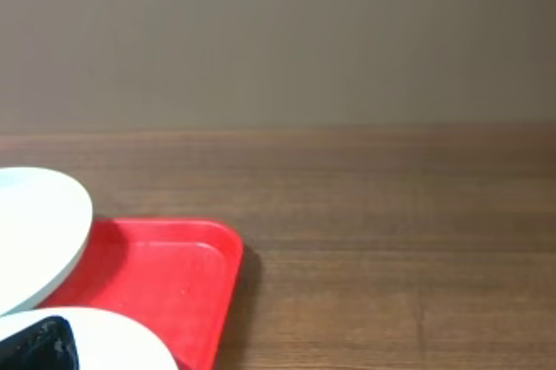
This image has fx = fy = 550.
**Compared with the spot now at the image centre, does the tray at [153, 273] slip out of the picture earlier or later when the camera turns left?**
Later.

**Which side edge of the frame is the tray at [153, 273] closest to: left or right?**
Left.

